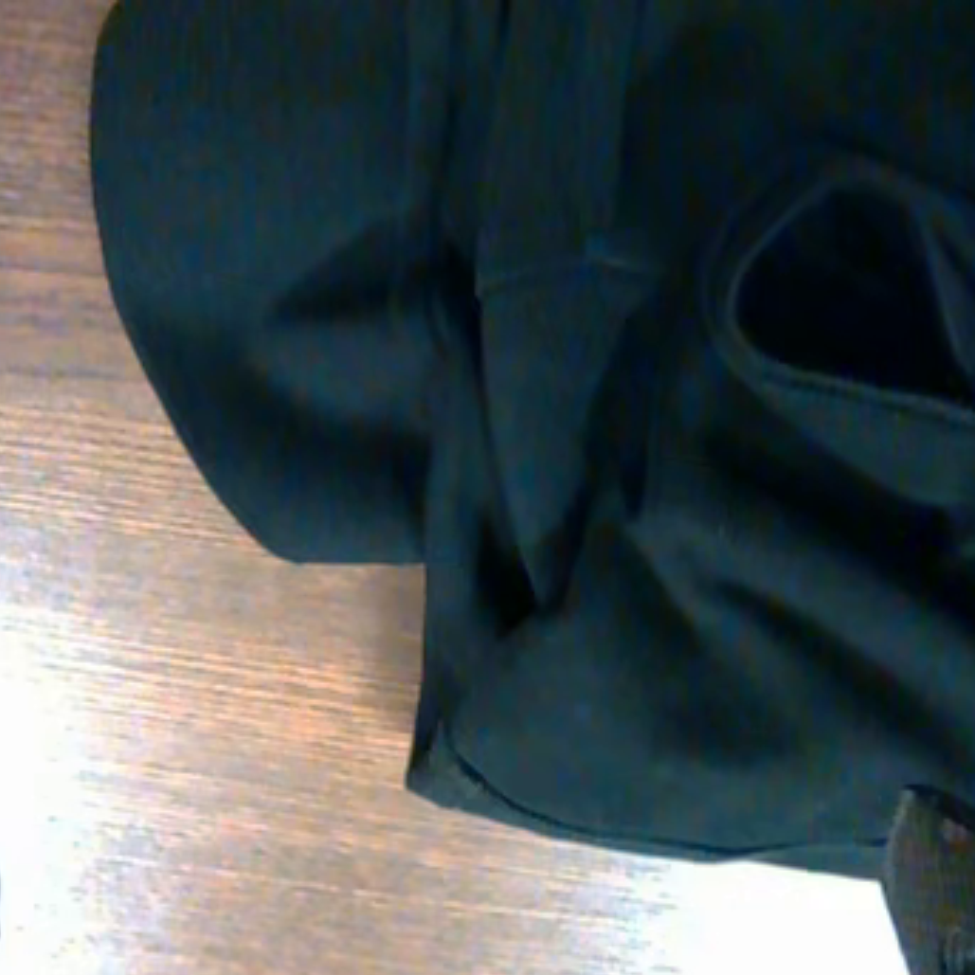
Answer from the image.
Is the separation between the black fabric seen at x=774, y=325 and the tool tip below 0.04m? Answer in JSON. Answer: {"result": false}
